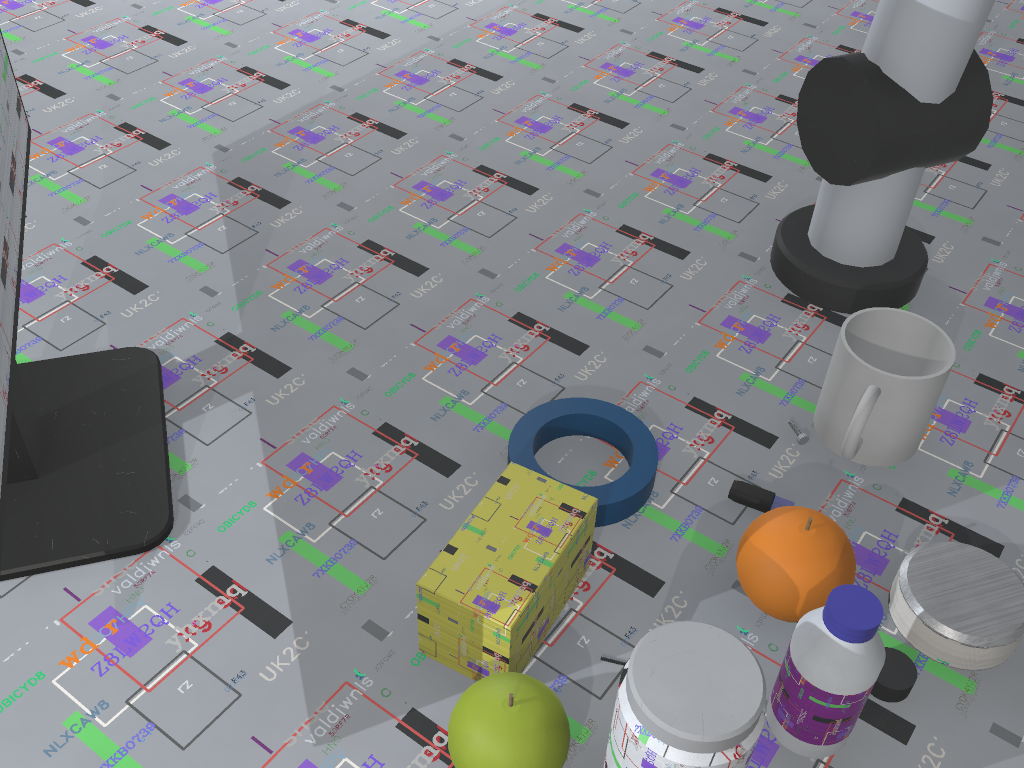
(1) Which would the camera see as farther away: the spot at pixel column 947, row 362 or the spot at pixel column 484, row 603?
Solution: the spot at pixel column 947, row 362
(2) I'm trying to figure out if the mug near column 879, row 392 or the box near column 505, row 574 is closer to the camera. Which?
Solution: the box
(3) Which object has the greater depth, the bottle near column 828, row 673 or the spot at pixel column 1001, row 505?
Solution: the spot at pixel column 1001, row 505
